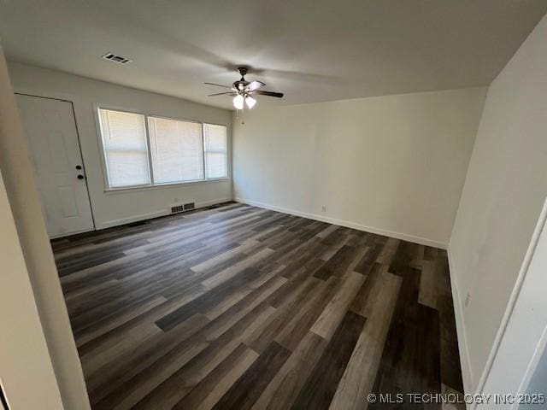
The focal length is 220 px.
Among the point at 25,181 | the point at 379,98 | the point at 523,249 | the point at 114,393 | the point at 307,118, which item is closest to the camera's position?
the point at 25,181

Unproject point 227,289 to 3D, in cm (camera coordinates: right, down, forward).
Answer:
(-49, 91, 237)

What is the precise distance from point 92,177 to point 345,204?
180 inches

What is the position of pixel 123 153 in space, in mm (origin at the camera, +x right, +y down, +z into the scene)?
(-2732, -942, 4027)

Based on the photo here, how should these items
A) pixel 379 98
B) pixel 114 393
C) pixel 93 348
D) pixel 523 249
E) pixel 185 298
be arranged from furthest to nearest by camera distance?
pixel 379 98 > pixel 185 298 > pixel 93 348 > pixel 114 393 > pixel 523 249

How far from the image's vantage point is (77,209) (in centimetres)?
362

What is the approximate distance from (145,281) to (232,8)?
8.86 feet

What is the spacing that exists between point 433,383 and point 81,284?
327 cm

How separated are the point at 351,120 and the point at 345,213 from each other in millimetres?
1799

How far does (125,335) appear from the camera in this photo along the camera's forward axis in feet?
5.86

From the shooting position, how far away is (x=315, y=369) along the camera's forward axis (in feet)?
5.11

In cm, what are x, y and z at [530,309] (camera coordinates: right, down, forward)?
(128, 52, 110)

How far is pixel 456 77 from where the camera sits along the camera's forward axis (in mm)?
2713

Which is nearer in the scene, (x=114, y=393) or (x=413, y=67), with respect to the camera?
(x=114, y=393)

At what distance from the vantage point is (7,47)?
7.68 ft

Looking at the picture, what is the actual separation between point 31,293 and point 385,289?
9.08 feet

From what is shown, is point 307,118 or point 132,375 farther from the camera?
point 307,118

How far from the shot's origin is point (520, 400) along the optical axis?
46.3 inches

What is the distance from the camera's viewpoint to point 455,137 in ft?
10.6

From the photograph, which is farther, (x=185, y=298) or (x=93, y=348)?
(x=185, y=298)

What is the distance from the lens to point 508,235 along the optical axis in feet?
4.44

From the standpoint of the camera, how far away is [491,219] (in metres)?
1.72

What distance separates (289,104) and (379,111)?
184 centimetres
